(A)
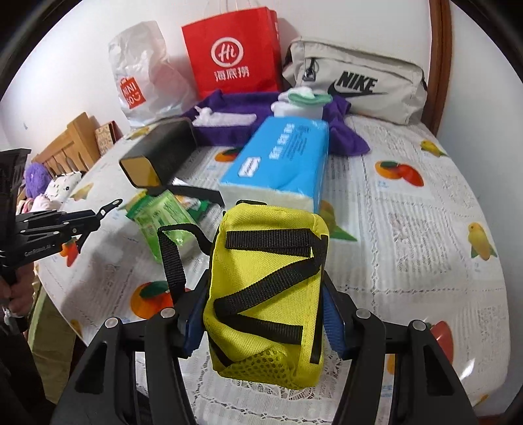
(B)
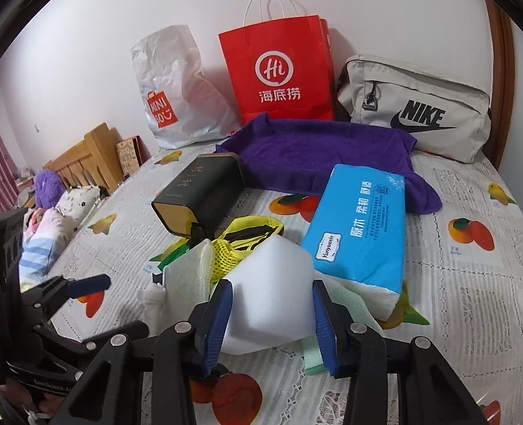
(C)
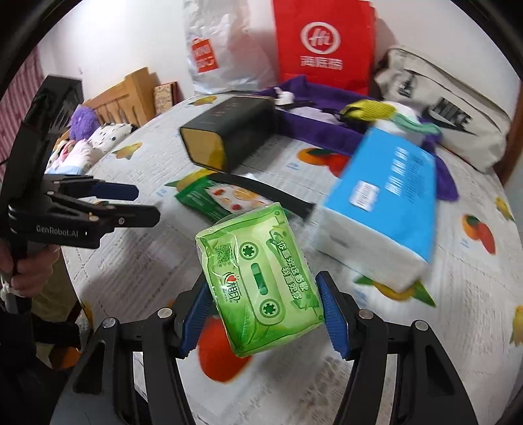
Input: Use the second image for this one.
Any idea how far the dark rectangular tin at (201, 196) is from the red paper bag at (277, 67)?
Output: 34.8 cm
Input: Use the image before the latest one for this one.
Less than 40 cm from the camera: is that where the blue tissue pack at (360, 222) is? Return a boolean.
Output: true
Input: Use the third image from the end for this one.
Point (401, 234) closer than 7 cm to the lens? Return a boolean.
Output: false
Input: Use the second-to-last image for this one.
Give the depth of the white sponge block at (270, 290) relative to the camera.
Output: 11.0 cm
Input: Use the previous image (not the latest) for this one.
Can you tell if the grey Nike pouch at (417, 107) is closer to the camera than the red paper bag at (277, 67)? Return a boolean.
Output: true
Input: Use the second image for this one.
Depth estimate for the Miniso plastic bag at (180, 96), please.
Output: 43.0 cm
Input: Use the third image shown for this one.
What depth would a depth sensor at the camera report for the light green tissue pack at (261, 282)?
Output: 9.7 cm
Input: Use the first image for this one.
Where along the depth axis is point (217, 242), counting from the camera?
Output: 11.5 cm
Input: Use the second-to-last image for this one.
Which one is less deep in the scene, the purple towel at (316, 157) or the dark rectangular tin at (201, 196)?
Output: the dark rectangular tin
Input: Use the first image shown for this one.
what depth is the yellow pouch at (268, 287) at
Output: 9.5 cm
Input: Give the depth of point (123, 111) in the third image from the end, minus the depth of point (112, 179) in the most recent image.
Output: 17.3 cm
